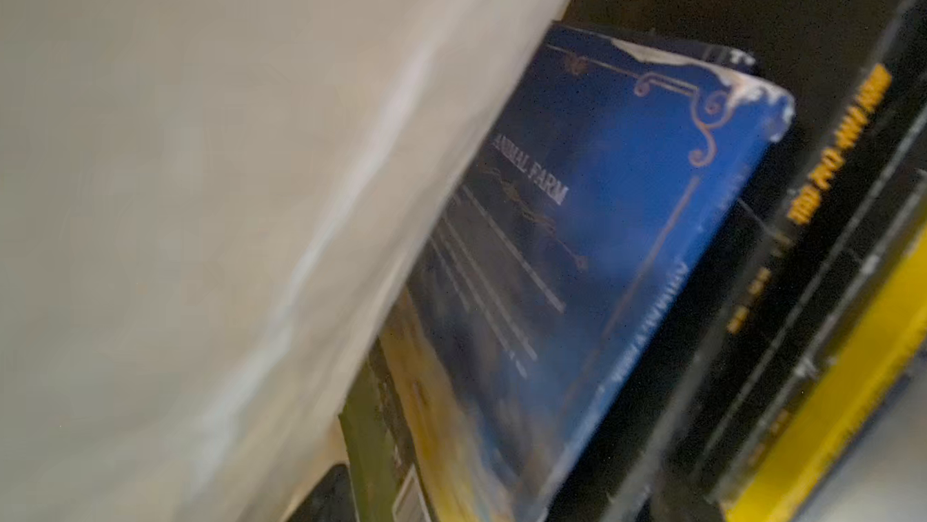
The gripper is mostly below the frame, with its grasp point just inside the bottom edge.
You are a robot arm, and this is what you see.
Robot, how far forward along the approach axis is the black book at pixel (808, 164) from your fingertips in millimetres? Return JSON.
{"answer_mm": 38}
In this picture, the yellow book at pixel (922, 306) is left of the gripper or right? Return JSON.
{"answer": "right"}
How much higher or lower than the tool line is the yellow book at pixel (922, 306), as seen by the wrist camera in millimetres? Return JSON. Positive means down.
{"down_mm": -23}
how much sideways and how much vertical for the gripper to target the black book at pixel (808, 164)
(in millimetres) Return JSON. Count left and down as positive.
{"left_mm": -71, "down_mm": -52}
How far in front of the tool tip does the yellow book at pixel (922, 306) sit along the tool axis, ignoring sideways offset in millimetres? Return JSON.
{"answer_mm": 27}
